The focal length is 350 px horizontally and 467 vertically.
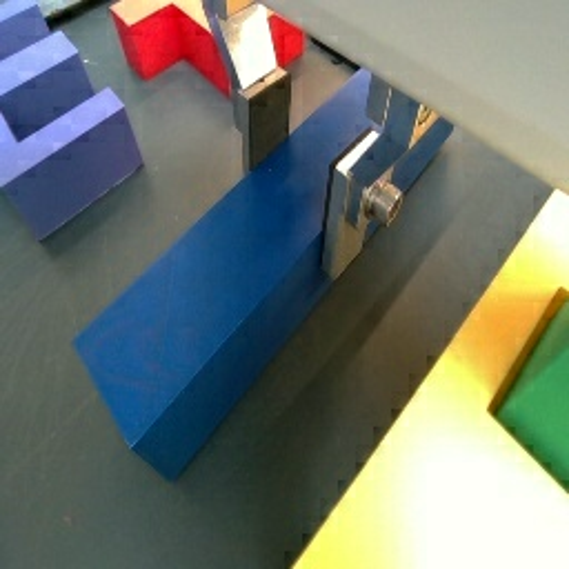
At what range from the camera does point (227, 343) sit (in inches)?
4.37

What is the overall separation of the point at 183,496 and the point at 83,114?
0.157 meters

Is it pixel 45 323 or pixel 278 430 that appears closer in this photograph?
pixel 278 430

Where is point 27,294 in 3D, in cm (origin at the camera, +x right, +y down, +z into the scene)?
(-12.6, 0.3, 17.3)

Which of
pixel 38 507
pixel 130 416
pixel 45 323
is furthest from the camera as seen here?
pixel 45 323

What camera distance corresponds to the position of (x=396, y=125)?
10.2cm

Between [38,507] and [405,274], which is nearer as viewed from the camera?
[38,507]

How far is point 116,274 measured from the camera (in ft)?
0.577

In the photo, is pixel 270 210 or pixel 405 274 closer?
pixel 270 210

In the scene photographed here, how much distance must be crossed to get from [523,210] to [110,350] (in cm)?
20.0

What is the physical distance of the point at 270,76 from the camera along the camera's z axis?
130 millimetres

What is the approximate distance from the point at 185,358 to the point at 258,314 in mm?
26

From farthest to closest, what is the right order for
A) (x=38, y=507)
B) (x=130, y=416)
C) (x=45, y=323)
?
(x=45, y=323)
(x=38, y=507)
(x=130, y=416)

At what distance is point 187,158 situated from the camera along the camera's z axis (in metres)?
0.212

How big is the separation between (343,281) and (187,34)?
0.581ft

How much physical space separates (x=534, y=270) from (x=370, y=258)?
7.8 cm

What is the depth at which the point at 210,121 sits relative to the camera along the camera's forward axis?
227 mm

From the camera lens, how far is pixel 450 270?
0.547 feet

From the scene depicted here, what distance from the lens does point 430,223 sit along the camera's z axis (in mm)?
180

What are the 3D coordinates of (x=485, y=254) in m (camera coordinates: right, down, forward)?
(0.102, -0.012, 0.169)

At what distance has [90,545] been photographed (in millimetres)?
123

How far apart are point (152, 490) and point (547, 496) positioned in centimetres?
12.2

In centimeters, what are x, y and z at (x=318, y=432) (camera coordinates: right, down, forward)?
(1.6, 4.3, 13.6)
